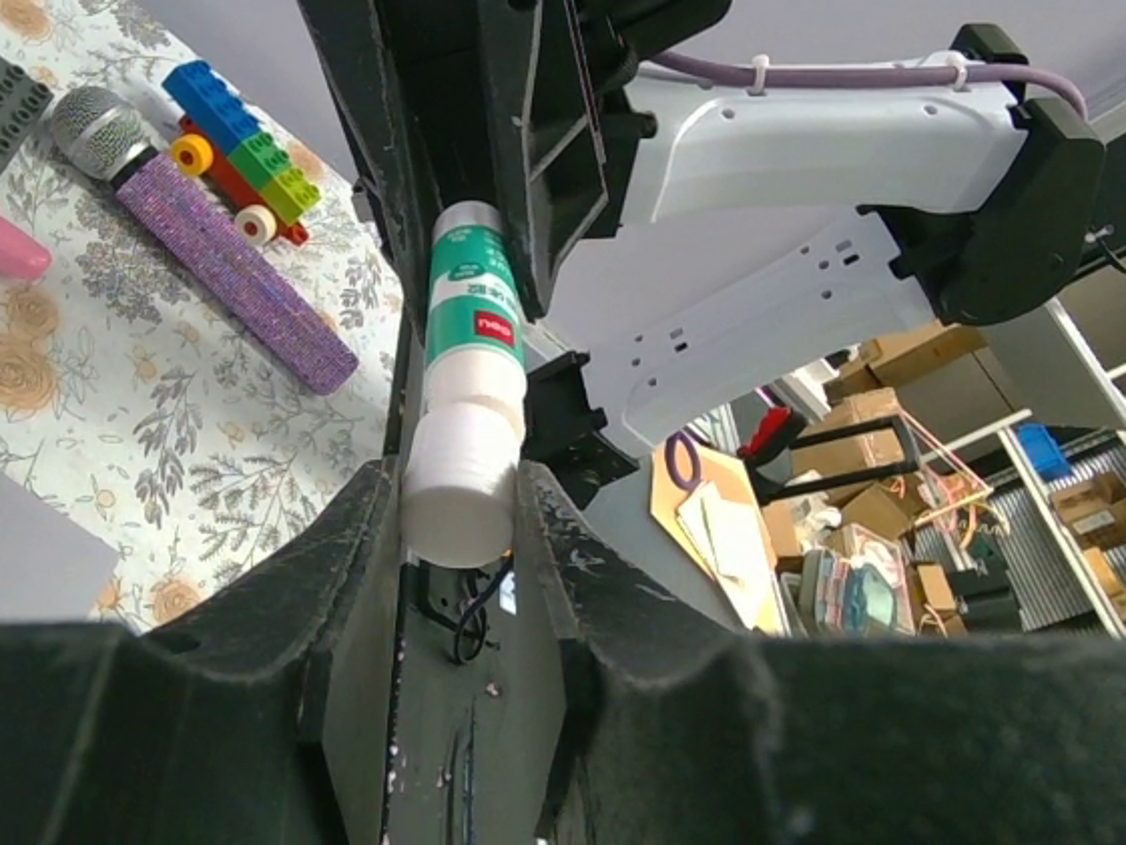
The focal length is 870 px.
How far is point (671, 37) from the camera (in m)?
0.328
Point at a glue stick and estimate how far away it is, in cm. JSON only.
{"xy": [460, 468], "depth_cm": 13.6}
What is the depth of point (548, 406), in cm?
56.6
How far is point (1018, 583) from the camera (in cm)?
380.4
